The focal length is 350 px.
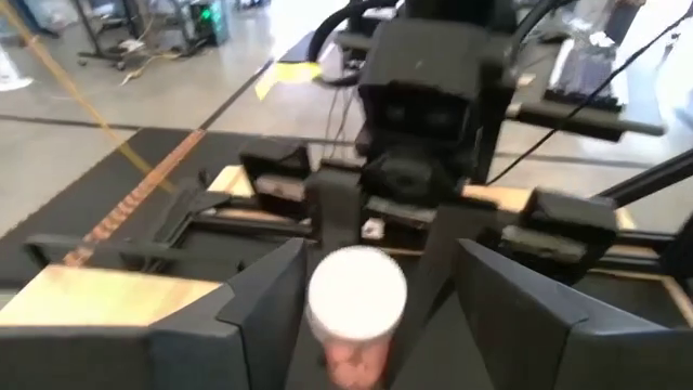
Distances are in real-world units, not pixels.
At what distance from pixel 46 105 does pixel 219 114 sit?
1503 millimetres

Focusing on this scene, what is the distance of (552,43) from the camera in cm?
108.8

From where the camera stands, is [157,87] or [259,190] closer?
[259,190]

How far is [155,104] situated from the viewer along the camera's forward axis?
292.0cm

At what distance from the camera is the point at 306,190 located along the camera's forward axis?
0.180m

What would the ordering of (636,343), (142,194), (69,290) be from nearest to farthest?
(636,343), (69,290), (142,194)

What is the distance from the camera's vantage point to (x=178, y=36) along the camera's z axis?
4.041 metres

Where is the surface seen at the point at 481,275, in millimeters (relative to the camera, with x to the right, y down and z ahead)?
(33, 19, 87)

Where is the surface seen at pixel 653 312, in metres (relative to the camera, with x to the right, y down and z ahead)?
(0.390, 0.146, 0.445)

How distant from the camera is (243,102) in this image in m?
2.953

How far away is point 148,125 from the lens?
263.4 cm

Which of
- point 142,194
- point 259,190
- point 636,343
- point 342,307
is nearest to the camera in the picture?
point 636,343

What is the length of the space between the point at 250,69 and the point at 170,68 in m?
0.831

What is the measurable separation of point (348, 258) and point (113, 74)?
14.005 ft

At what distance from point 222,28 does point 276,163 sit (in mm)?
4788

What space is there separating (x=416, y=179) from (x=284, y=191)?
0.263 feet

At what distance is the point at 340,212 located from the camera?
171mm

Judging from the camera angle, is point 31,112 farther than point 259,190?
Yes

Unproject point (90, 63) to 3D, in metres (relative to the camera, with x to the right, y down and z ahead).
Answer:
(-2.741, -1.432, 3.674)

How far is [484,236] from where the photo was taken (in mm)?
158

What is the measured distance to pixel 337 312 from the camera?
0.091 metres

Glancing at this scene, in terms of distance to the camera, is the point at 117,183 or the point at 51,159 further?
the point at 51,159

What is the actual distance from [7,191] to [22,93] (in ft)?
5.514
